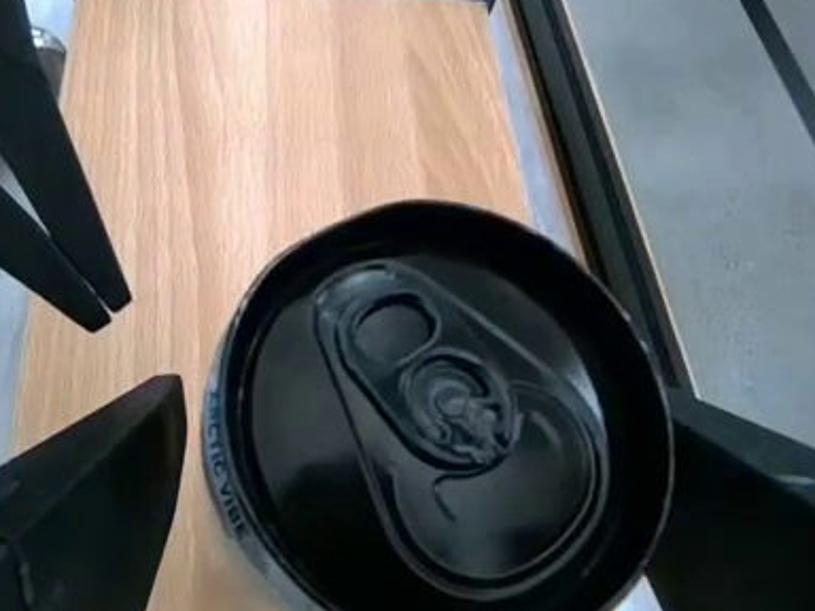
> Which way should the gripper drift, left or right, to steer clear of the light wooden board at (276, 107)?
right
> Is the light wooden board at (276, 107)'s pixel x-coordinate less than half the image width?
yes
